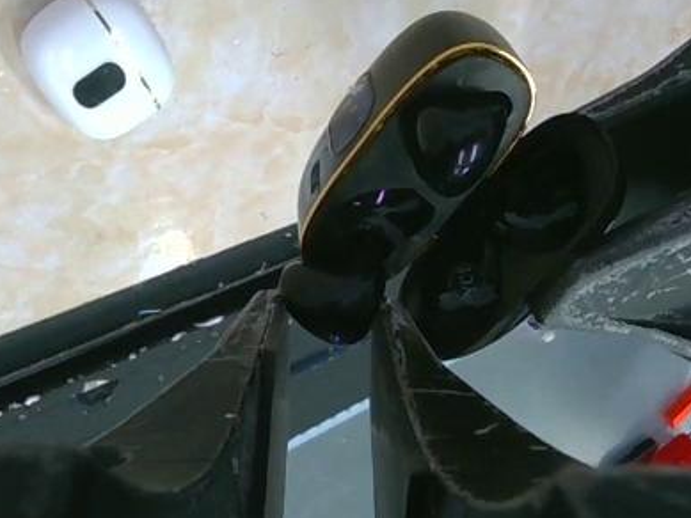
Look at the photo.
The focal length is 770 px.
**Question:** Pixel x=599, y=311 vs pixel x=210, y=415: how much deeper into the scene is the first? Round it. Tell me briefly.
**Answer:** It's 5 cm farther away.

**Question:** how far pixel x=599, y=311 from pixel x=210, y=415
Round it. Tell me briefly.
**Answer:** Estimated: 8 cm.

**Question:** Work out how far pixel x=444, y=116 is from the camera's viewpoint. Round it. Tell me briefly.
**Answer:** That's 13 cm.

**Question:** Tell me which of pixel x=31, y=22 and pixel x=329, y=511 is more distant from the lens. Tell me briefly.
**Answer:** pixel x=329, y=511

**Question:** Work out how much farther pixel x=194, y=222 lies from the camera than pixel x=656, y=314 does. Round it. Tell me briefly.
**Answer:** About 21 cm.

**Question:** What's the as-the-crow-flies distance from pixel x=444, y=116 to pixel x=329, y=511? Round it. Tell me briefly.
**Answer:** 47 cm

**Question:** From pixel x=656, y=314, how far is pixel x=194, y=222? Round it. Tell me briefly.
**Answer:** About 24 cm, straight-line.

